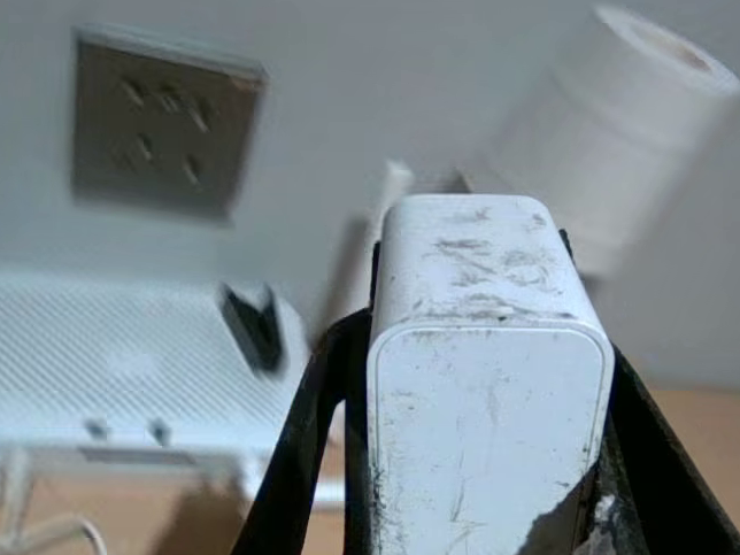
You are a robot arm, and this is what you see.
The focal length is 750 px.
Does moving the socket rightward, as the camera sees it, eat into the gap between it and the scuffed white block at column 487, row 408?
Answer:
yes
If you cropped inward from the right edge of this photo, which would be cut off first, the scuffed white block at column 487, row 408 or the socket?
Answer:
the scuffed white block
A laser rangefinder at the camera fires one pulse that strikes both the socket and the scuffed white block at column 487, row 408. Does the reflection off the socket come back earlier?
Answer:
no
